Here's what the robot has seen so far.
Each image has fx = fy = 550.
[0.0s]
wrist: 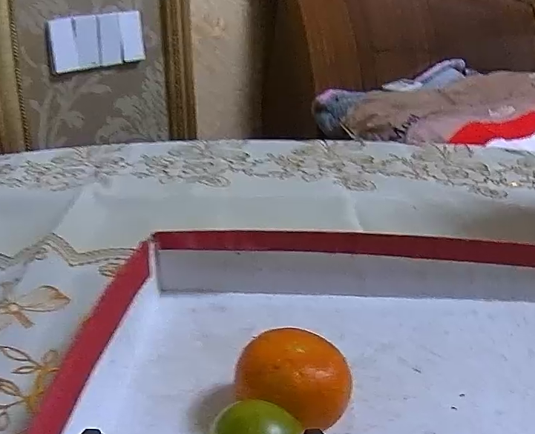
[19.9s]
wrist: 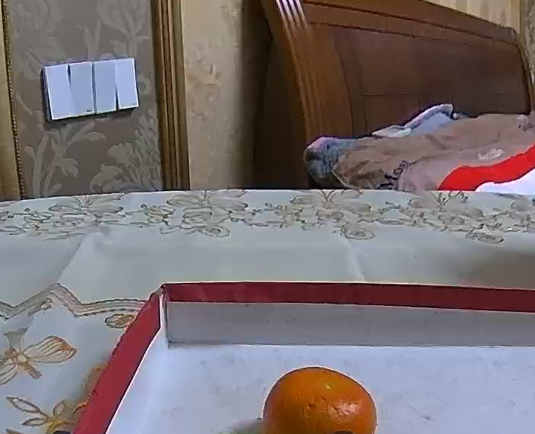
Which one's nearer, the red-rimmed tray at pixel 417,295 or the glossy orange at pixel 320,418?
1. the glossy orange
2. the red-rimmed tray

1

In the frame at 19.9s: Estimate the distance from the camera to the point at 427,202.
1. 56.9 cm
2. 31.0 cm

1

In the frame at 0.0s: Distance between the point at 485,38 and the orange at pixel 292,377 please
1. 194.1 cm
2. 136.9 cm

1

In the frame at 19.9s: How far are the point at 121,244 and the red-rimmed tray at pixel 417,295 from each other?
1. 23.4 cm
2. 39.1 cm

1

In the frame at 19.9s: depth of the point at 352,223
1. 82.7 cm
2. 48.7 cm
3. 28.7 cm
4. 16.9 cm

2

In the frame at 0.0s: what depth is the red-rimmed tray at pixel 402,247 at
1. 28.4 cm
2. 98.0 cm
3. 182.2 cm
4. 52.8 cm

1

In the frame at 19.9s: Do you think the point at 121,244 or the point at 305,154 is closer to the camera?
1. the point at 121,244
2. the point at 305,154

1

